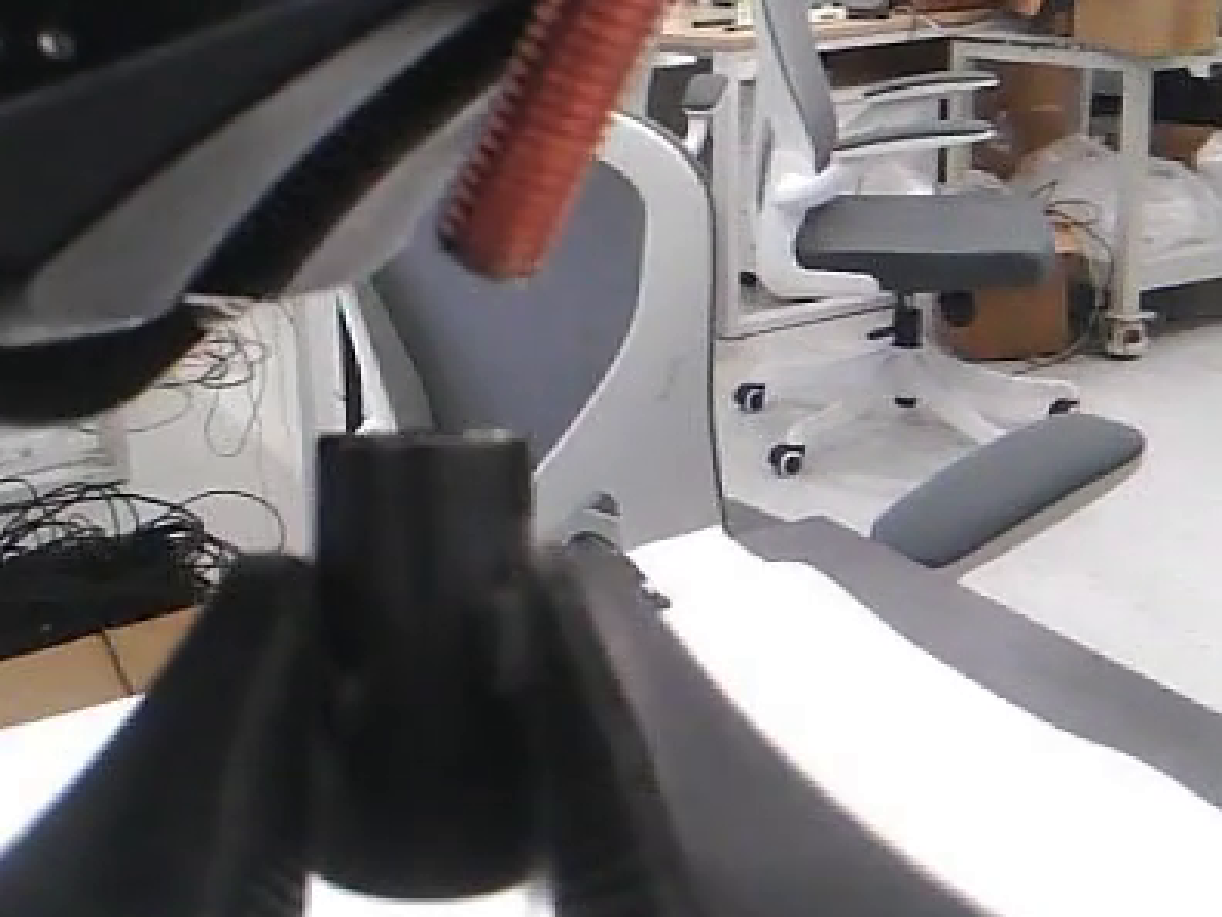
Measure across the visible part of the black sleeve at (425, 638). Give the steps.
Real span ≈ 3.2 cm
Edges: (425, 433), (425, 900)
Apparent span = 900 - 433 = 467 px
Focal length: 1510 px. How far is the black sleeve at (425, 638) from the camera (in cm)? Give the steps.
Depth = focal length × real span / apparent span = 1510 × 3.2 / 467 = 10.3 cm
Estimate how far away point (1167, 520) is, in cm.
250.1
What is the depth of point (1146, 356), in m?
3.302
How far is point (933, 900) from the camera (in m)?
0.071
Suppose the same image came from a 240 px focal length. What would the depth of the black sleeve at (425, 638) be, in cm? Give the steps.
Depth = focal length × real span / apparent span = 240 × 3.2 / 467 = 1.6 cm
